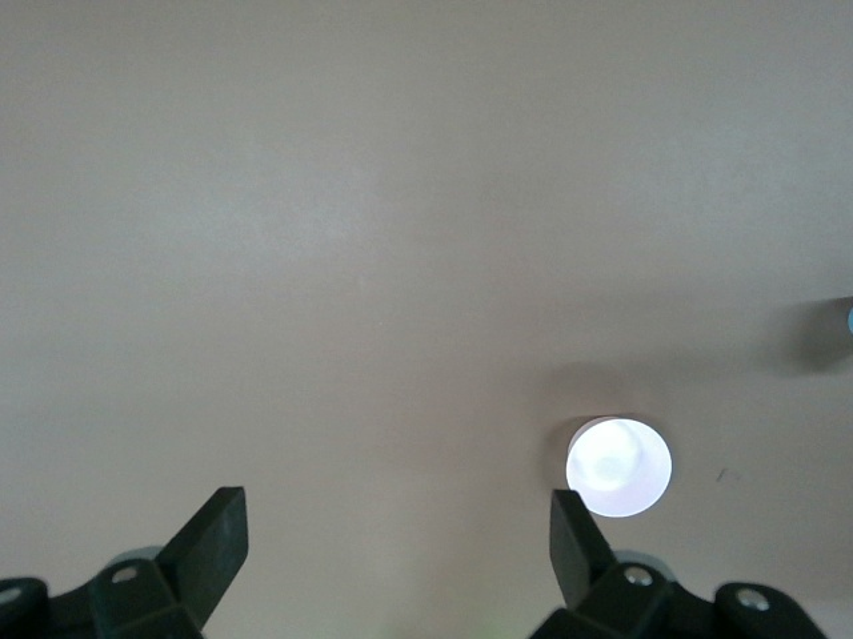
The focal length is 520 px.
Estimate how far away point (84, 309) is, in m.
0.629
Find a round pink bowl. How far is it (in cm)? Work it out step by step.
Location: (617, 466)
Edge pixels: (565, 467), (672, 467)
Span in pixels = 672 - 565 = 107 px
Real span ~ 12.3 cm
Depth = focal length * real span / span in pixels = 520 * 12.3 / 107 = 59.8 cm
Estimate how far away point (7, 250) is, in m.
0.622
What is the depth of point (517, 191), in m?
0.584
